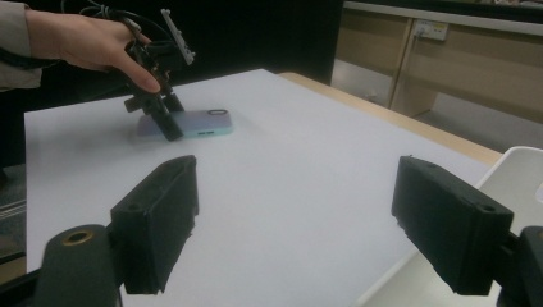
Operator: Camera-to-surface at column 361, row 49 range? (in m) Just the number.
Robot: 1.86
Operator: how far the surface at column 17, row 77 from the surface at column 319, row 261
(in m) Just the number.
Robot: 0.41
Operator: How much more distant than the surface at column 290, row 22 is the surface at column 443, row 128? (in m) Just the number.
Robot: 0.34
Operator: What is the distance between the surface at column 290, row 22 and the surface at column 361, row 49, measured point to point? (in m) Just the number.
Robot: 0.58
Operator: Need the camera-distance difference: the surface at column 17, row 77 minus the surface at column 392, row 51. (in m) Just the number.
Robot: -1.36
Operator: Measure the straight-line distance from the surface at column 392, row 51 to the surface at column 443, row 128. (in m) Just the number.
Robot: 0.66
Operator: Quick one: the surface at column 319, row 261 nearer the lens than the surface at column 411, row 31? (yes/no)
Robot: Yes
